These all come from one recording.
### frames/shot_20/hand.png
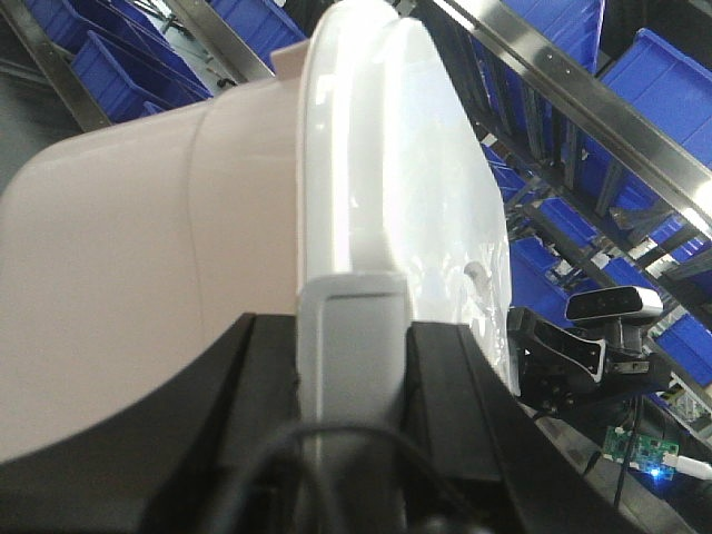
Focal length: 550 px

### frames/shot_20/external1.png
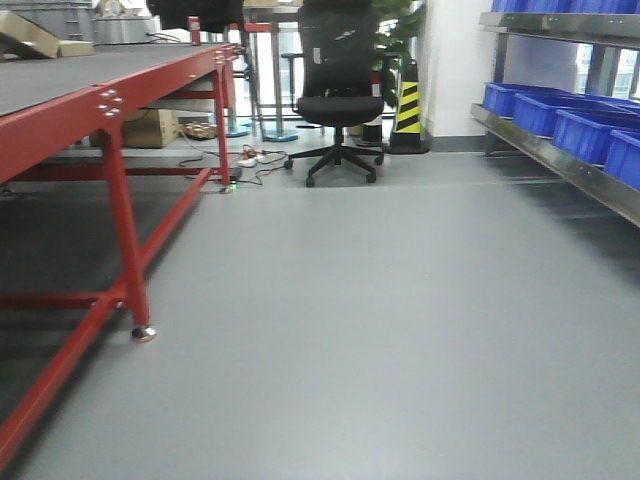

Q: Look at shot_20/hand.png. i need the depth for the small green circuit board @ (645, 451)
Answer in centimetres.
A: Around 44.7 cm.
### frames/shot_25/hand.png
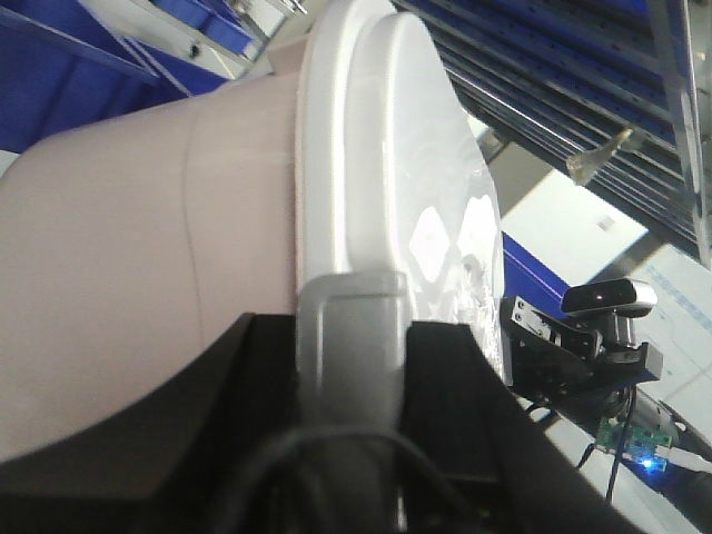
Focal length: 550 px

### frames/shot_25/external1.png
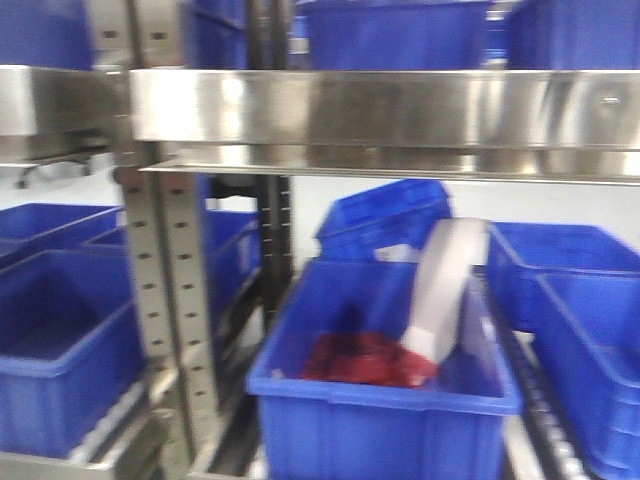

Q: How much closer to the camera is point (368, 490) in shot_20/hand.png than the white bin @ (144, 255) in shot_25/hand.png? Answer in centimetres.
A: 8.4 cm.
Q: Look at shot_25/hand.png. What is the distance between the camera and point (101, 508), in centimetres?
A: Around 5.4 cm.
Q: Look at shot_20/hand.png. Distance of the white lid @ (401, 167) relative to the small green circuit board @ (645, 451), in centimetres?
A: Around 42.7 cm.
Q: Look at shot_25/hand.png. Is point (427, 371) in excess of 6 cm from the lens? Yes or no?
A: Yes.
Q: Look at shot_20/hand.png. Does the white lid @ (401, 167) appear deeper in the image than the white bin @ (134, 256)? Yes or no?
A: No.
